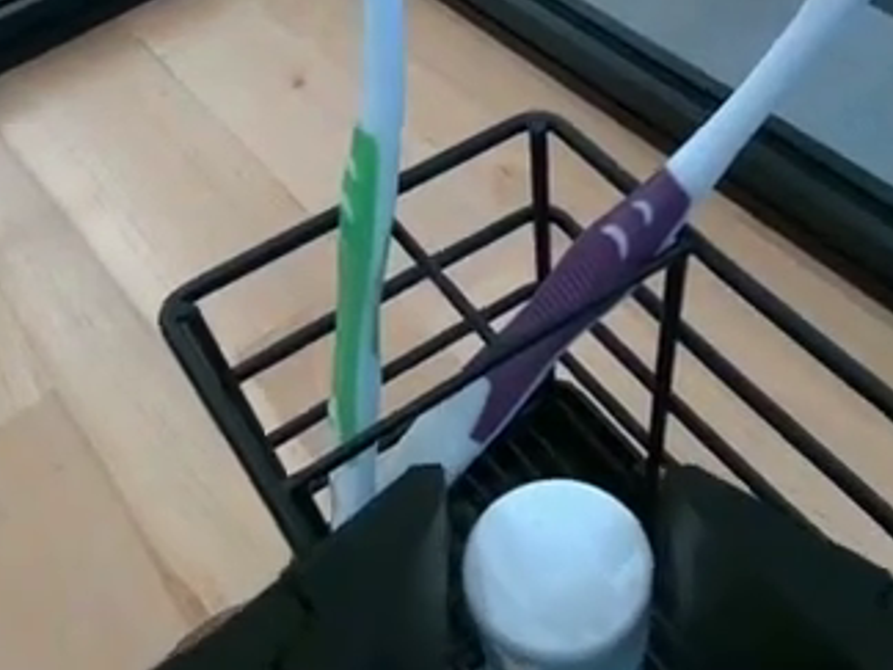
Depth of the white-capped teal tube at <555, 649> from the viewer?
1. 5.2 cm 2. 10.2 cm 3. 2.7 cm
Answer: 2
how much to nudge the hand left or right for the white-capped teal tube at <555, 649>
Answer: left: 0.2 cm
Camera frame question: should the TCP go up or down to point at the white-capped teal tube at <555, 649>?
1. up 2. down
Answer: 2
